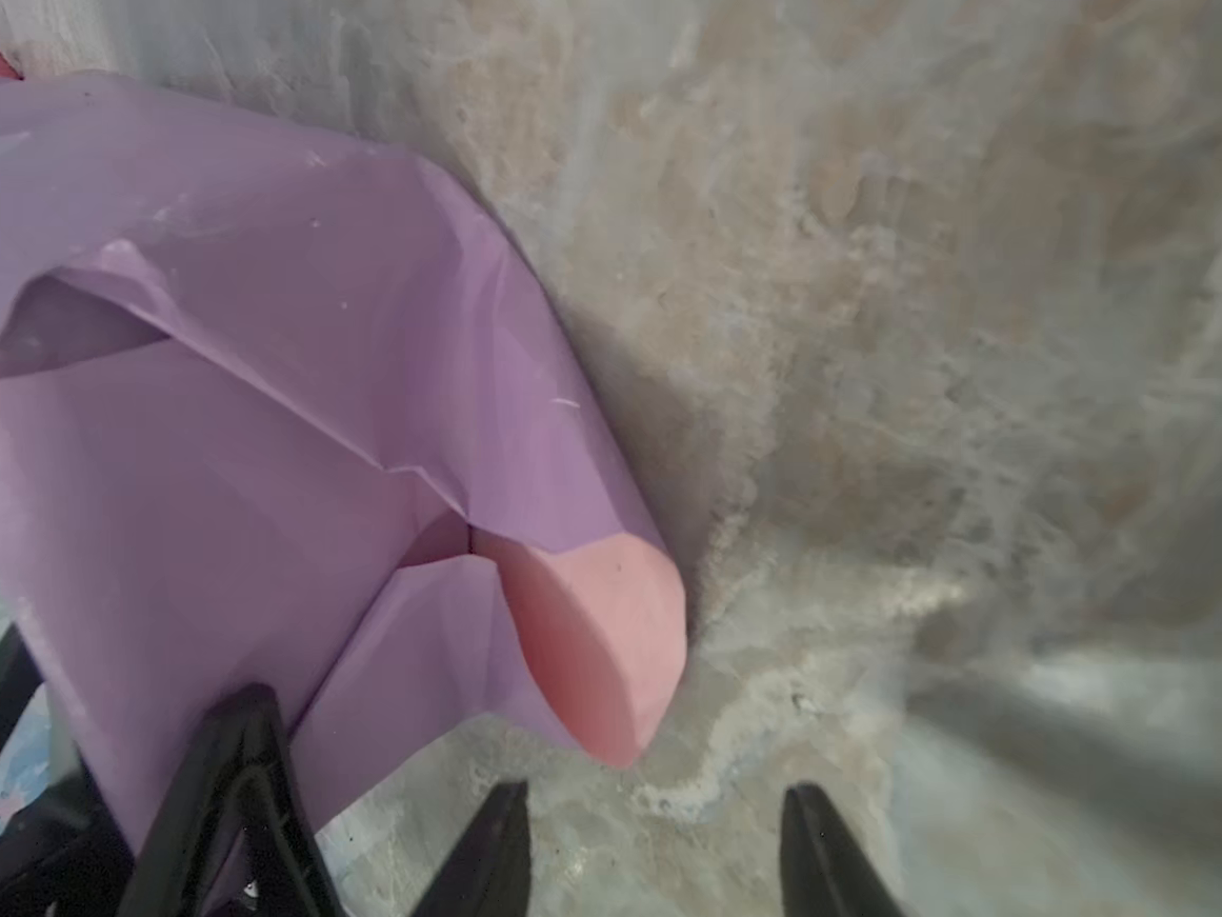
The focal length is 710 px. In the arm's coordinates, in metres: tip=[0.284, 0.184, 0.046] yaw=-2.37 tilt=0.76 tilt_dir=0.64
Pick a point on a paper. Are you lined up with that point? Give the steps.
Paper: at (220, 352)
Going straight down, the gripper lands at: (792, 684)
Gap right in the image ≈ -0.068 m
Gap up in the image ≈ 0.052 m
Image right, in the arm's axes = (cos(yaw), sin(yaw)) = (cos(-2.37), sin(-2.37)) = (-0.717, -0.697)
Image up, in the arm's axes = (-sin(yaw), cos(yaw)) = (0.697, -0.717)
Move = gap right × image right + gap up × image up = -0.068 × (-0.717, -0.697) + 0.052 × (0.697, -0.717) = (0.085, 0.010) m
Goal = tip + move = (0.284, 0.184) + (0.085, 0.010) = (0.369, 0.194) m
Distance to move = √(0.085² + 0.010²) = 0.086 m
Lined up (within 0.02 m)? 0.086 ≥ 0.02, so no
